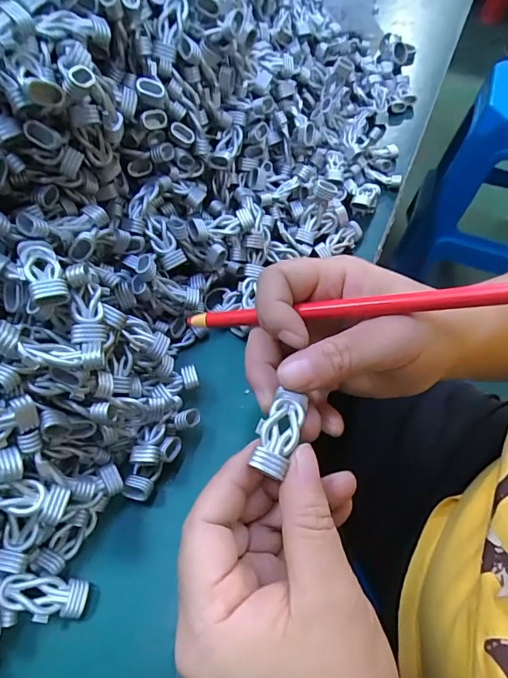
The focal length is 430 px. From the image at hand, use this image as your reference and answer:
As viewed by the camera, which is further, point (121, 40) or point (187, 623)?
point (121, 40)

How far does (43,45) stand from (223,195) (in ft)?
0.44

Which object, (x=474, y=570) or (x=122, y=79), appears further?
(x=122, y=79)

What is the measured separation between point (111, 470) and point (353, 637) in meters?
0.13

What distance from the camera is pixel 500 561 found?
175mm

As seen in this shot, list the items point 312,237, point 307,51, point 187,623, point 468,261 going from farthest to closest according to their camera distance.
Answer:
point 468,261
point 307,51
point 312,237
point 187,623

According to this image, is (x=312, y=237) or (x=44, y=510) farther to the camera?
(x=312, y=237)

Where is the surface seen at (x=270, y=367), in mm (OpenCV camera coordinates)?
(8, 14, 205)

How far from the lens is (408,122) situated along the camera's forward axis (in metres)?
0.43

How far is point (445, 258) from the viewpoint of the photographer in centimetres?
112.9

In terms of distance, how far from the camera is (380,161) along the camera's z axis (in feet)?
1.28

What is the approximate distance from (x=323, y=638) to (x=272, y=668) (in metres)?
0.02

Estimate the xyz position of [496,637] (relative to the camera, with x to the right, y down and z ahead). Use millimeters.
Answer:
(89, 110, 157)

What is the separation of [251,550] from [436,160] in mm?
1205

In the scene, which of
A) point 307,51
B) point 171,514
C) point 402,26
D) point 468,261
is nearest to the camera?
point 171,514

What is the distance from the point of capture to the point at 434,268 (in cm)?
114.6

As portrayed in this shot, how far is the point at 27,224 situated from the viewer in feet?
0.69

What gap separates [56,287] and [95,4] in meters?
0.16

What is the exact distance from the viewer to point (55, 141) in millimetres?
214

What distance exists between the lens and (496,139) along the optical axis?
0.88 m

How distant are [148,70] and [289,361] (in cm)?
19.3

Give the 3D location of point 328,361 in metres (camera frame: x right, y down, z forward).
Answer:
(0.033, 0.010, 0.189)

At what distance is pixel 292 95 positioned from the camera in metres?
0.33
